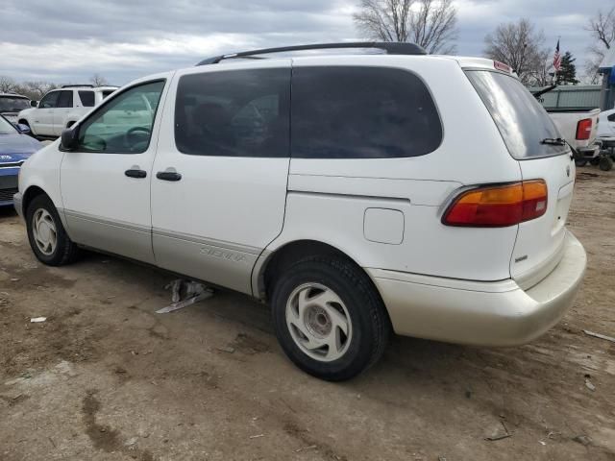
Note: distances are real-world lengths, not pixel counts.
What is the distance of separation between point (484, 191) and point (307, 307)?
1.24 meters

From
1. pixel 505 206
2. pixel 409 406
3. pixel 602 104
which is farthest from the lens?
pixel 602 104

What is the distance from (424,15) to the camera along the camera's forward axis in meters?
43.8

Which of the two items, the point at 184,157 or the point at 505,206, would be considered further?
the point at 184,157

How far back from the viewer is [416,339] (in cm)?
371

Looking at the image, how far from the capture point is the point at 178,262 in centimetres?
376

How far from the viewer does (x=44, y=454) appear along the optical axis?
8.09 ft

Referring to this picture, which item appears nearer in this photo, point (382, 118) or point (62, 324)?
point (382, 118)

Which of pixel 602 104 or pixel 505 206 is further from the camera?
pixel 602 104

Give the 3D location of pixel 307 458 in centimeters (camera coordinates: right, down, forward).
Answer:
(0, 109, 247)

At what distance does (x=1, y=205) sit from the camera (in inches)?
286

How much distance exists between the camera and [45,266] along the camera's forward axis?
5152mm

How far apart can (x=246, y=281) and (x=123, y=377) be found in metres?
0.93

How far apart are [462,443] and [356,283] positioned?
3.12ft

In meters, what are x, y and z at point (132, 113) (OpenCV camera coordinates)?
(-1.35, -0.90, 4.00)

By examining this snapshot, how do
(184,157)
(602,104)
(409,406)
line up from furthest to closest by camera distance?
(602,104) > (184,157) > (409,406)

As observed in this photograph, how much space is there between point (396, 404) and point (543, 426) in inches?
30.1

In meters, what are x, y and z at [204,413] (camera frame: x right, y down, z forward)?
(-0.56, 0.98, 2.79)

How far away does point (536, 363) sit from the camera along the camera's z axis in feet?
11.0

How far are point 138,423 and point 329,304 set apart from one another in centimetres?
119

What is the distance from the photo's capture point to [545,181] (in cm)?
268

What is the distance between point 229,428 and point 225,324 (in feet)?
4.27

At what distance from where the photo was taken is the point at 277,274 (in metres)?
3.30
